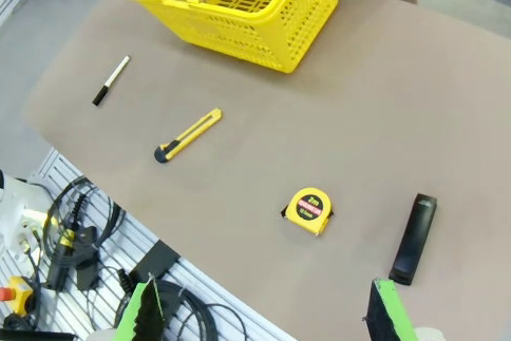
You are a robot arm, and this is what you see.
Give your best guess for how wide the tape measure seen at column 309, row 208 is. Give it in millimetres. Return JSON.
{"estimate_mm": 60}
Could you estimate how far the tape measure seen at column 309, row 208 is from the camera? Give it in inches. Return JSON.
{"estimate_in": 21.1}
